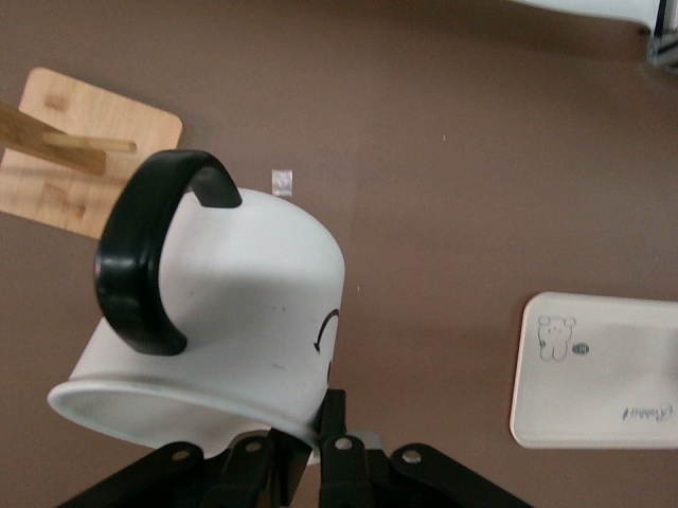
Is the point at (264, 36) farther from the camera than the point at (582, 319)? True or false?
Answer: false
The point at (476, 228) — depth?
Answer: Roughly 0.546 m from the viewpoint.
does the point at (481, 224) exceed 0.3 m in distance from the camera
True or false?
Answer: true
What distance is the point at (644, 378) from the camera at?
Answer: Roughly 0.602 m from the viewpoint.
How far off is the point at (580, 70) from whoever took this picture?
Answer: Around 0.560 m.
What's the distance between the point at (277, 487) and the point at (580, 70)?
Answer: Roughly 0.653 m.
Tell me the distance from the viewpoint to the point at (277, 487).
Answer: Roughly 0.107 m.
